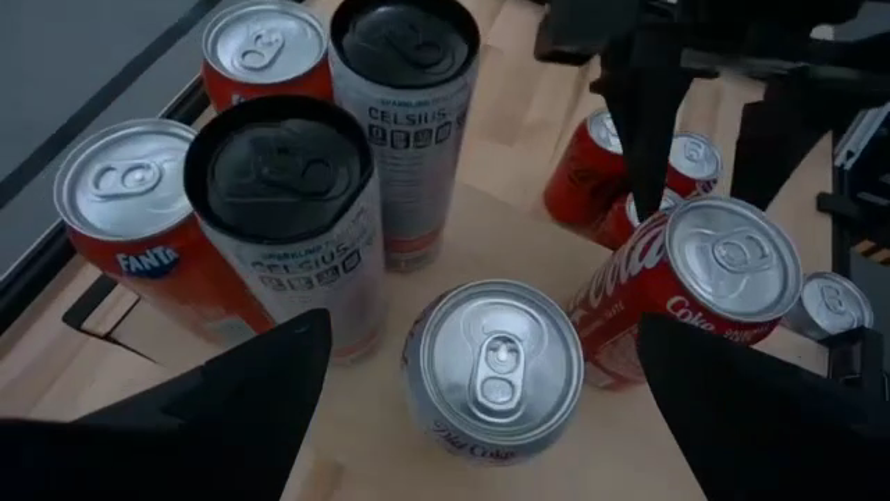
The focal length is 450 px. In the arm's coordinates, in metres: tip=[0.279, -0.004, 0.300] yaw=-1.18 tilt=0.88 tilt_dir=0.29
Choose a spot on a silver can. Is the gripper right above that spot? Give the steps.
Silver can: pixel (490, 365)
Where the gripper would land: (464, 377)
Gap right in the image: about 0.008 m
Gap up in the image: about 0.004 m
Image right, in the arm's axes = (cos(yaw), sin(yaw)) = (cos(-1.18), sin(-1.18)) = (0.381, -0.925)
Image up, in the arm's axes = (-sin(yaw), cos(yaw)) = (0.925, 0.381)
Move = gap right * image right + gap up * image up = 0.008 * (0.381, -0.925) + 0.004 * (0.925, 0.381) = (0.007, -0.006) m
New position = tip + move = (0.279, -0.004) + (0.007, -0.006) = (0.286, -0.010) m
Distance to move = sqrt(0.007^2 + (-0.006)^2) = 0.009 m
Lined up (within 0.02 m)? 0.009 < 0.02, so yes
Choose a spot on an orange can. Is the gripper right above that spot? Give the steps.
Orange can: pixel (132, 221)
Where the gripper would land: (464, 377)
Gap right in the image: about -0.117 m
Gap up in the image: about 0.049 m
Image right, in the arm's axes = (cos(yaw), sin(yaw)) = (cos(-1.18), sin(-1.18)) = (0.381, -0.925)
Image up, in the arm's axes = (-sin(yaw), cos(yaw)) = (0.925, 0.381)
Move = gap right * image right + gap up * image up = -0.117 * (0.381, -0.925) + 0.049 * (0.925, 0.381) = (0.001, 0.127) m
New position = tip + move = (0.279, -0.004) + (0.001, 0.127) = (0.280, 0.123) m
Distance to move = sqrt(0.001^2 + 0.127^2) = 0.127 m
Lined up (within 0.02 m)? 0.127 >= 0.02, so no
